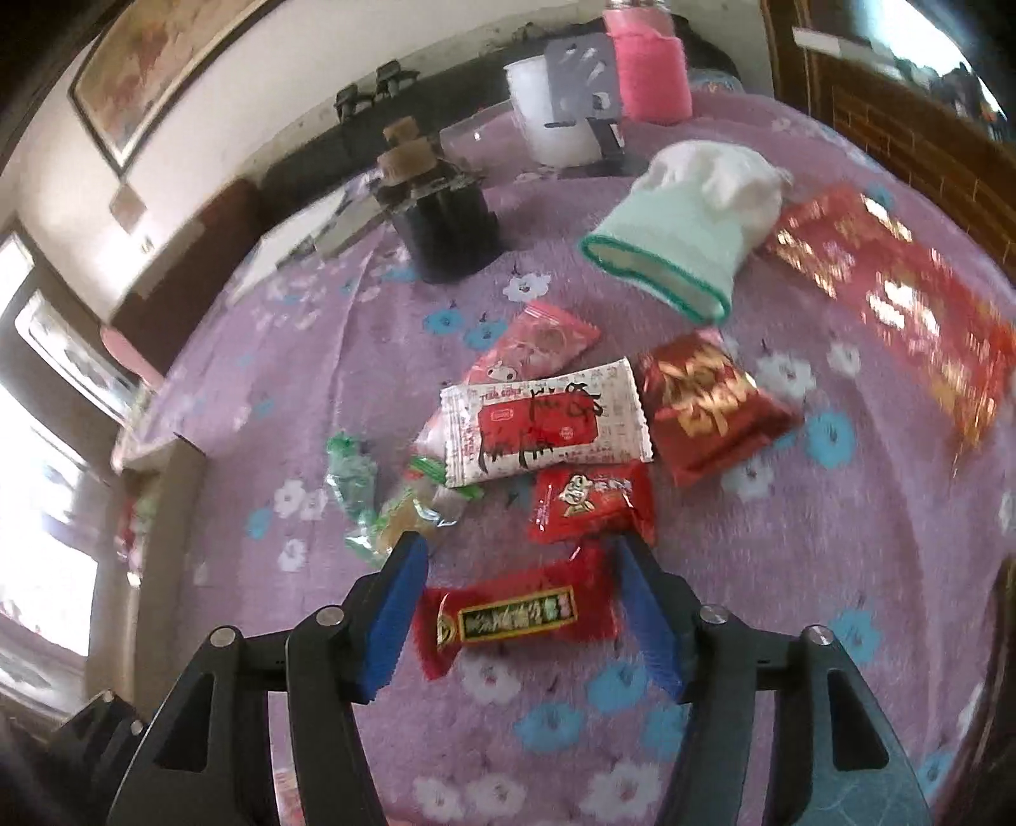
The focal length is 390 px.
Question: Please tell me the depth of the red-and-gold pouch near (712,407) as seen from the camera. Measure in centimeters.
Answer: Maybe 12 centimeters.

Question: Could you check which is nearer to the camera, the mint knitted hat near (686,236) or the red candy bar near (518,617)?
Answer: The nearer one is the red candy bar.

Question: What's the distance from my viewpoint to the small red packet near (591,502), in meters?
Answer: About 0.12 meters.

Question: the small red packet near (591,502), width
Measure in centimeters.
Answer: I'd say 2 centimeters.

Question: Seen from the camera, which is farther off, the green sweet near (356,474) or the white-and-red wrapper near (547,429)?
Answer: My answer is the green sweet.

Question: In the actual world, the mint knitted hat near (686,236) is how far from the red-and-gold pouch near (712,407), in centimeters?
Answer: Straight line: 8 centimeters.

